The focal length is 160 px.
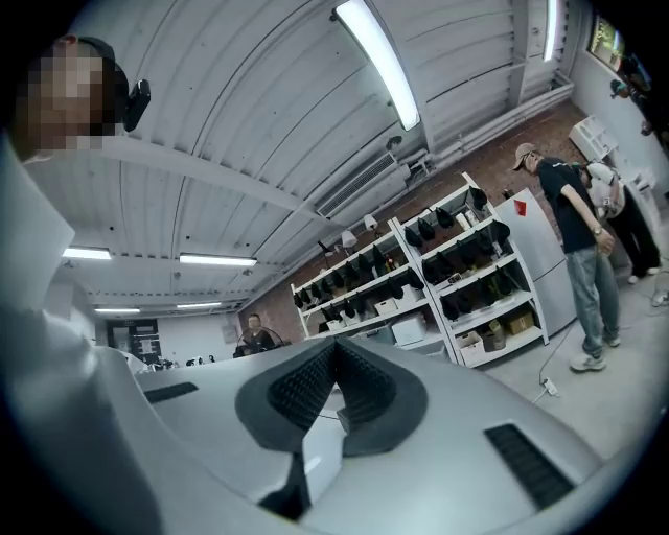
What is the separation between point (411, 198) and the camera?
2.414m

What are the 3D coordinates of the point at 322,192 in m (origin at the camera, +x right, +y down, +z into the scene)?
(-0.219, -1.107, 2.408)

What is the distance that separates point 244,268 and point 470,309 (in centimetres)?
447.7

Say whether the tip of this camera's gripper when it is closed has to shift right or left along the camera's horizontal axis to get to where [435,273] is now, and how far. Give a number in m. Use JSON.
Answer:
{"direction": "right", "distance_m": 1.084}

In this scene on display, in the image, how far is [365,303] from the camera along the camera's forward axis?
208.6 cm

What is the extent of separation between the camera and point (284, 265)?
14.360ft

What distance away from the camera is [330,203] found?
2333mm

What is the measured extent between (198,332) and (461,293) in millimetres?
7129

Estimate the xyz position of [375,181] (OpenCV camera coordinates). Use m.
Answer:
(0.584, -1.187, 2.146)

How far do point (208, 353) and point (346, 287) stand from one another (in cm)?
577.1

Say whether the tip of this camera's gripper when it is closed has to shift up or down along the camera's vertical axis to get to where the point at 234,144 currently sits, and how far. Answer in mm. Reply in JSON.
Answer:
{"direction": "up", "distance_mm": 1253}

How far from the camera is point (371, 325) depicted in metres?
2.269

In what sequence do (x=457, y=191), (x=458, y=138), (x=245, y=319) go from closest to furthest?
(x=457, y=191) < (x=458, y=138) < (x=245, y=319)

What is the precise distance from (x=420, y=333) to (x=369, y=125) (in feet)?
8.414

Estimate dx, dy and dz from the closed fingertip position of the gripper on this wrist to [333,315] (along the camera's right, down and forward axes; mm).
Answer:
(-27, 770, 2255)

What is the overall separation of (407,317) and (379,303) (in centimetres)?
45.4

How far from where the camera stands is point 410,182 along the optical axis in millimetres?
2283

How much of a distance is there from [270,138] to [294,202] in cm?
97.4

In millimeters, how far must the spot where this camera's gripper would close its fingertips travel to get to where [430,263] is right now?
1821

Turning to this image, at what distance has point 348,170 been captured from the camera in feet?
7.038

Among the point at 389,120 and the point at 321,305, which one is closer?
the point at 389,120

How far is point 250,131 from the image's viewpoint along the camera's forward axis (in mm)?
1178

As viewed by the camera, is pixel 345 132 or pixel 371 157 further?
pixel 371 157

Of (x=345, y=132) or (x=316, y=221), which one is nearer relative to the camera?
(x=345, y=132)

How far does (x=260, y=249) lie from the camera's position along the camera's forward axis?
3.120 m

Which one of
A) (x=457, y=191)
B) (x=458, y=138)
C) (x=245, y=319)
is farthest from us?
(x=245, y=319)

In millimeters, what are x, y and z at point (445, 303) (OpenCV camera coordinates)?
(1175, 449, 1466)
